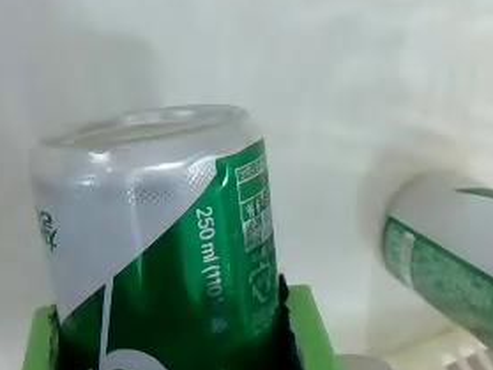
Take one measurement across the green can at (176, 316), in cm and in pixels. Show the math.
Actual size: about 4.2 cm
Endpoints: (60, 330), (279, 305)
Apparent size = sqrt((279 - 60)^2 + (330 - 305)^2) = 220 px
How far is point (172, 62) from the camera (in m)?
0.21
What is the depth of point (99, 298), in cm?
10.8
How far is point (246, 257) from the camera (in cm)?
11.0
